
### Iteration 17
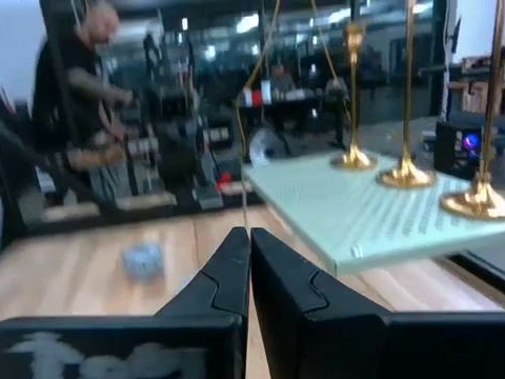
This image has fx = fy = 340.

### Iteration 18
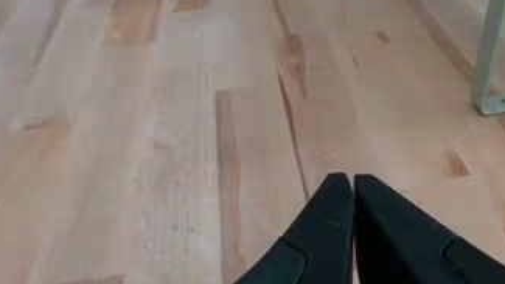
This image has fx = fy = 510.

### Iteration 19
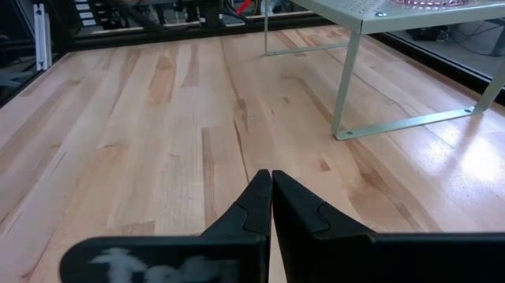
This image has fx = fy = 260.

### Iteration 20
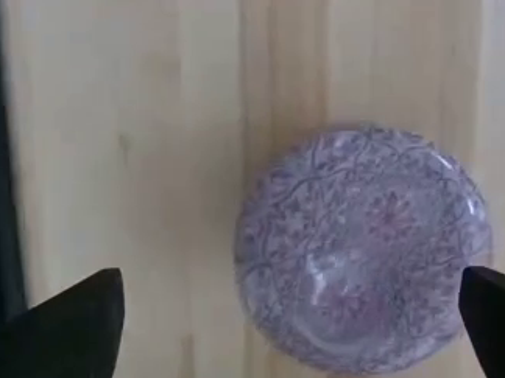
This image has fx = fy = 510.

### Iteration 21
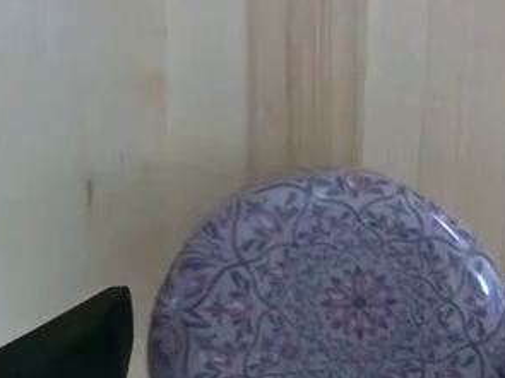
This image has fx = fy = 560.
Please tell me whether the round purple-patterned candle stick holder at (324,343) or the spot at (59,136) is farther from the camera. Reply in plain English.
I'd go with the spot at (59,136).

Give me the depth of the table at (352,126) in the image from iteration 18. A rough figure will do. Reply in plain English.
The table at (352,126) in the image from iteration 18 sits about 12 inches away.

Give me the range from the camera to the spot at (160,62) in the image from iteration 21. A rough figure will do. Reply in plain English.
5 inches, roughly.

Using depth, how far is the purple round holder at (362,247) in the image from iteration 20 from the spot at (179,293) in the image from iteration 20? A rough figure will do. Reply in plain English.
I get 3 inches.

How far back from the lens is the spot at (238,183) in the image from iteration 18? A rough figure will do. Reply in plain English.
Depth: 11 inches.

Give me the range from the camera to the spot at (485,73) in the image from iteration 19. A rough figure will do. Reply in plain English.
Maybe 15 inches.

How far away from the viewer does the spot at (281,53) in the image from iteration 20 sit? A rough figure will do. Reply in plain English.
6 inches.

